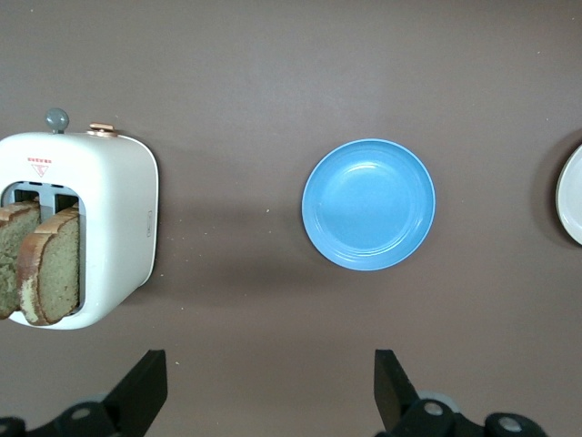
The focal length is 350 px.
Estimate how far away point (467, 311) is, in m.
0.589
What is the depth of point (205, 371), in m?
0.599
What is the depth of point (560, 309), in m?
0.593
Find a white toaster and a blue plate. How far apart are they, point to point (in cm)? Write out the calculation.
White toaster: at (118, 228), depth ≈ 40.6 cm
Blue plate: at (367, 205), depth ≈ 54.0 cm
Offset in the image plane ≈ 31.8 cm
Depth offset = 54.0 − 40.6 = 13.4 cm
Straight-line distance = √(offset in the image plane² + depth offset²) = √(31.8² + 13.4²) = 34.5 cm
